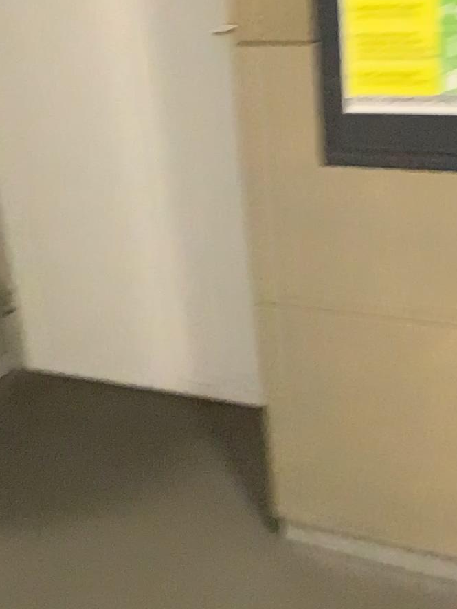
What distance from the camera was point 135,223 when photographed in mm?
2835

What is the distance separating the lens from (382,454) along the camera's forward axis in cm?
217

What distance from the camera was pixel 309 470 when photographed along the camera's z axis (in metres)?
2.28

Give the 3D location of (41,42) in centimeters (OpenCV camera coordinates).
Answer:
(-47, -66, 272)

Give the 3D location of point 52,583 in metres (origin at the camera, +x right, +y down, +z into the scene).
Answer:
(-0.37, 0.59, 2.31)

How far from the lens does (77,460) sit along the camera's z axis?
2.74 m

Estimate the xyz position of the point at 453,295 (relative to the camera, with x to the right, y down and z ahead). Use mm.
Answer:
(396, -17, 1951)

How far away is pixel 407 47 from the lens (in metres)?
1.79

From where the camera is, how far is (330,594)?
2.20 metres

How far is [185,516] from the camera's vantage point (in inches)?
98.0

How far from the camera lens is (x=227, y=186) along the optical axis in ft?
8.74

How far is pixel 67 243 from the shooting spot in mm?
2965
